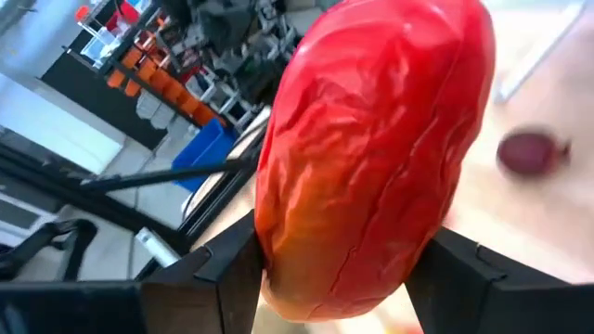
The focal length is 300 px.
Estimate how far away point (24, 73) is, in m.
3.589
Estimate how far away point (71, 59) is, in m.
3.243
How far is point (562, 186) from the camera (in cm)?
26.3
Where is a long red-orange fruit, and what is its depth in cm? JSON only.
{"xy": [374, 125], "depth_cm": 6.3}
